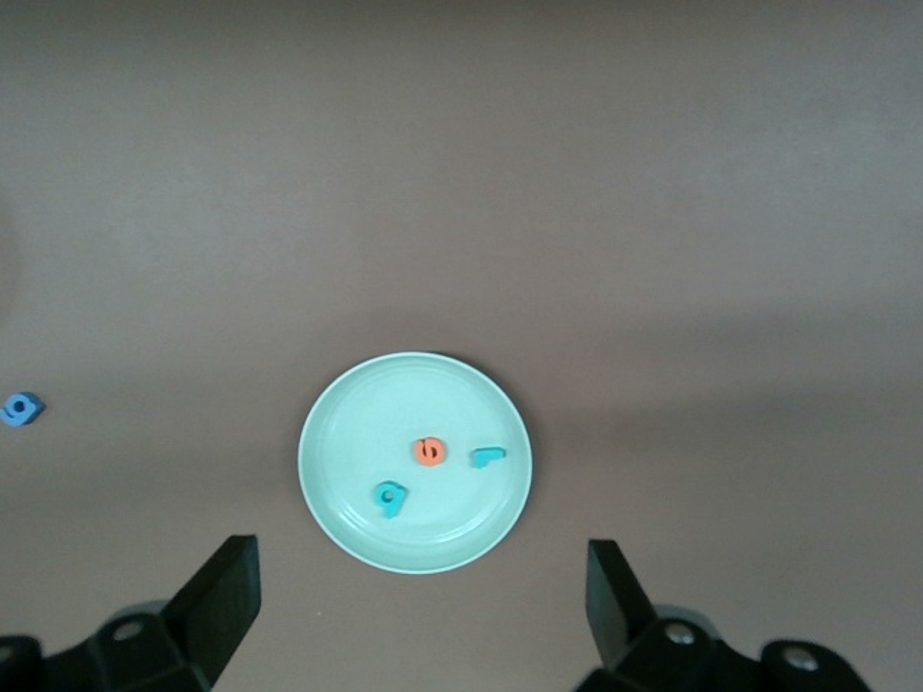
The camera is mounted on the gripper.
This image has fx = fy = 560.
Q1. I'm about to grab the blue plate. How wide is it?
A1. around 0.198 metres

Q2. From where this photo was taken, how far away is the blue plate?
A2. around 0.502 metres

